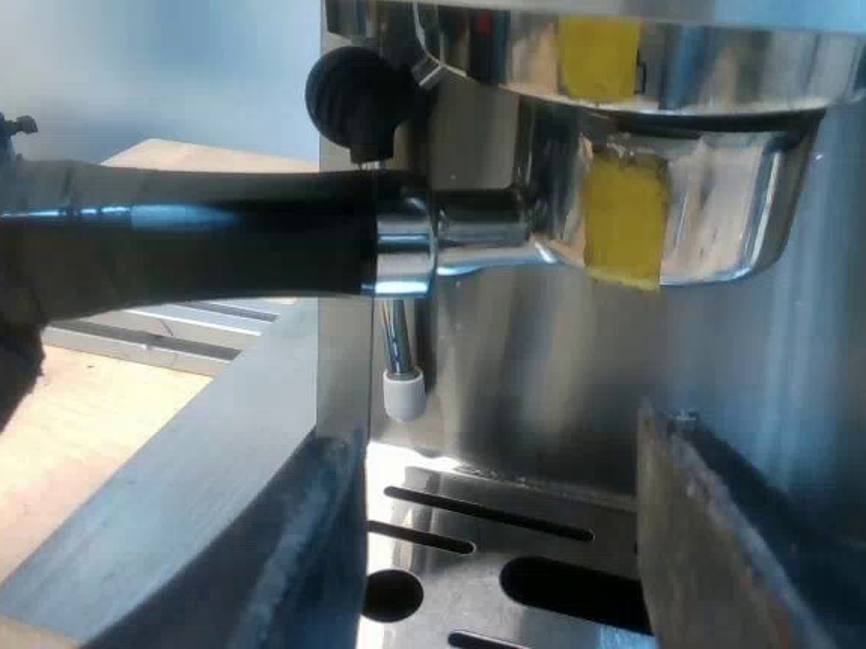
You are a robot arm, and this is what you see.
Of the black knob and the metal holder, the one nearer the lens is the metal holder.
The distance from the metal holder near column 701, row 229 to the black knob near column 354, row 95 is 11.2 cm.
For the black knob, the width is 2.9 cm.
